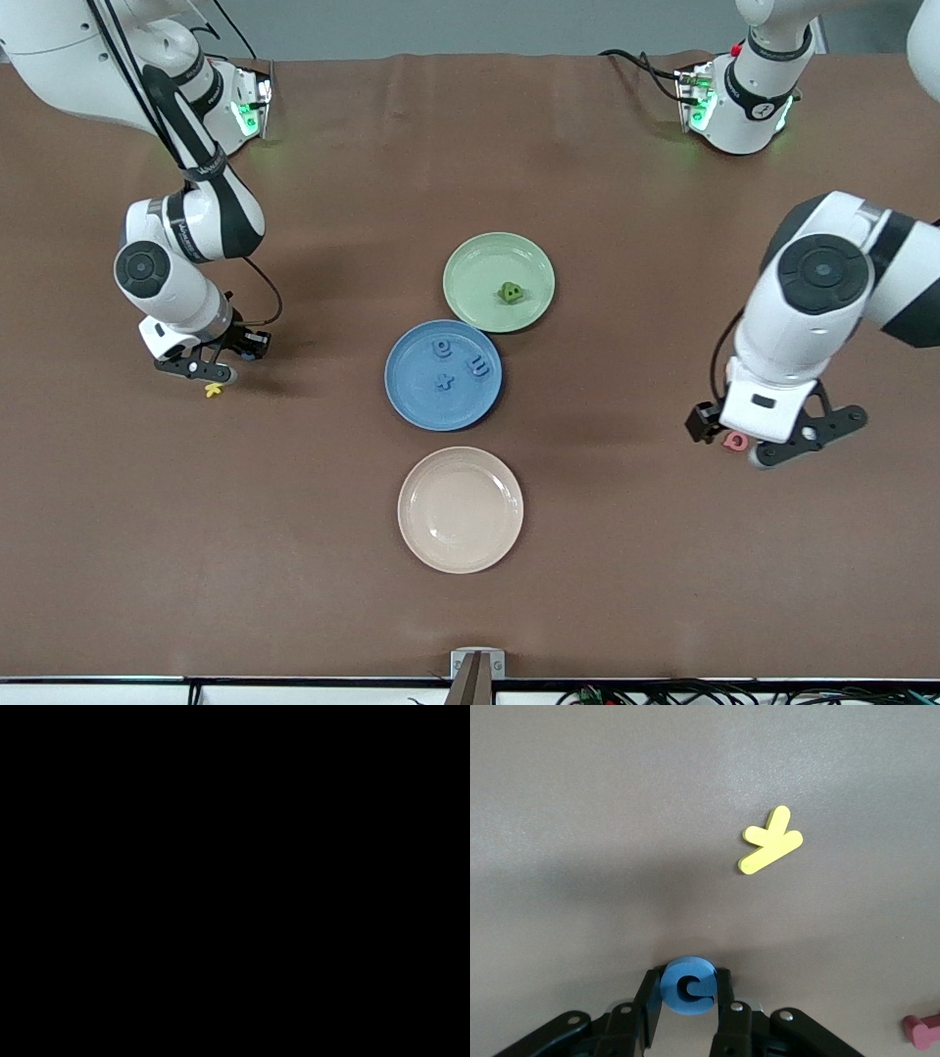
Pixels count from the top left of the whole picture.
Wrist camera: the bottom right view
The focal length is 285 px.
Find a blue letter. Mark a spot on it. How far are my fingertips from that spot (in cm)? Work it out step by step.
Where the fingertips would meet: pixel (688, 985), depth ≈ 16.4 cm
Blue letter: pixel (688, 986), depth ≈ 15.1 cm
Ahead = object depth − fingertip depth = 15.1 − 16.4 = -1.3 cm
Right of the fingertips ≈ 0.1 cm
Down from the fingertips ≈ -0.4 cm
Distance = √(ahead² + right² + down²) = √((-1.3)² + 0.1² + (-0.4)²) = 1.4 cm
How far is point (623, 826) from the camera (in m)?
0.144
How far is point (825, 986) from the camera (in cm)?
16.0
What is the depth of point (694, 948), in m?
0.156
